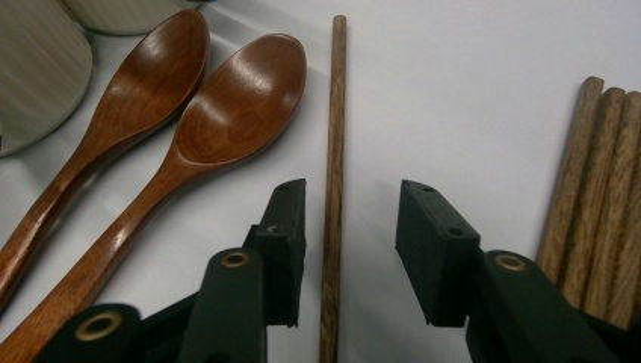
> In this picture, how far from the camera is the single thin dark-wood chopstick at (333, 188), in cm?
12.4
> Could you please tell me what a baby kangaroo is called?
A joey.
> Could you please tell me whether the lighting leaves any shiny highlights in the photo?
Yes, the light leaves bright highlights on the glossy wooden spoons.
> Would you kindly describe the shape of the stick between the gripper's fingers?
It is long, thin and straight.
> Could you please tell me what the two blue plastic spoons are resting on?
The spoons are brown and look wooden; they're on a white surface.
